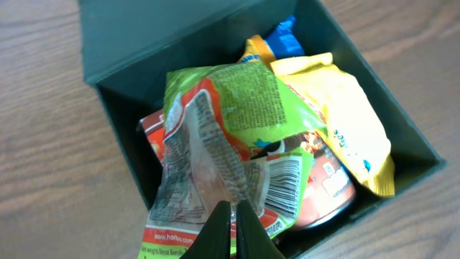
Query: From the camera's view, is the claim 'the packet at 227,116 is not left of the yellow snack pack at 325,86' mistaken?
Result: yes
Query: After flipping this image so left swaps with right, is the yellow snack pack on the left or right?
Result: left
